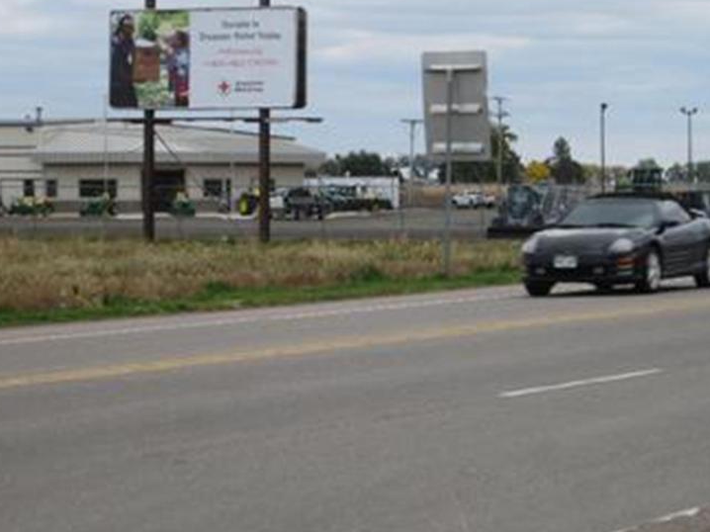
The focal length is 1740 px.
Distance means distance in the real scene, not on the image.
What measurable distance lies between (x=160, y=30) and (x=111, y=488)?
43929 mm

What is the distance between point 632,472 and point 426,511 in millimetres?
1831

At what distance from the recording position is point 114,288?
26.8 m

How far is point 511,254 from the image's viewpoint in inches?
1553

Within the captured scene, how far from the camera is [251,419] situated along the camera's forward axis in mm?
12486

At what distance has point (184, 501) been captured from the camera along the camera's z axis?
9303 millimetres

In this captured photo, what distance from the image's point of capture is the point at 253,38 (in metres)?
51.5

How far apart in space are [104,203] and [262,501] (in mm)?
64001

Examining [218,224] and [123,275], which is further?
[218,224]

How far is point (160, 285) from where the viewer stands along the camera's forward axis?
90.7 ft

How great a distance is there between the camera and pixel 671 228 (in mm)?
26695

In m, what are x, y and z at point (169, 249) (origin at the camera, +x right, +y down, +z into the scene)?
(-4.28, -0.38, 40.09)

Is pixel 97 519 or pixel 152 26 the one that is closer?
pixel 97 519

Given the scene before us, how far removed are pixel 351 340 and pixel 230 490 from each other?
30.5ft

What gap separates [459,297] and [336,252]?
31.2 ft

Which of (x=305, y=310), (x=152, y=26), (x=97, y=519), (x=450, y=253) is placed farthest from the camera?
(x=152, y=26)

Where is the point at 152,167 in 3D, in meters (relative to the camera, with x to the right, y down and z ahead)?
(-5.85, -2.84, 50.21)

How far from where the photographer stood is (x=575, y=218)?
88.6 ft

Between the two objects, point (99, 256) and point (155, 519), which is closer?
point (155, 519)

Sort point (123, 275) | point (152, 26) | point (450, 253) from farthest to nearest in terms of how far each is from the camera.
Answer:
point (152, 26) → point (450, 253) → point (123, 275)

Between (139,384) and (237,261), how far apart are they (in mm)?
19479

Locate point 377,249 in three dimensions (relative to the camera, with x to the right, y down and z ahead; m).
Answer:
(0.49, -0.36, 38.20)

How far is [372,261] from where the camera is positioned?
33911mm
